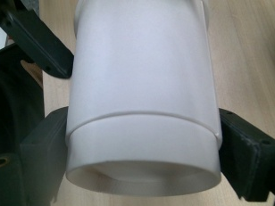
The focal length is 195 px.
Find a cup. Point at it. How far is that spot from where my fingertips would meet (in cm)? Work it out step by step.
Where the fingertips would meet: pixel (137, 118), depth ≈ 11.2 cm
Cup: pixel (143, 89), depth ≈ 5.8 cm
Forward = object depth - fingertip depth = 5.8 - 11.2 = -5.4 cm
Right of the fingertips ≈ -0.2 cm
Down from the fingertips ≈ -1.2 cm
Total distance = sqrt(forward^2 + right^2 + down^2) = sqrt((-5.4)^2 + (-0.2)^2 + (-1.2)^2) = 5.5 cm
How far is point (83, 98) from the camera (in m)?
0.066
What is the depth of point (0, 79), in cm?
28.2
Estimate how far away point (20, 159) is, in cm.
6.1
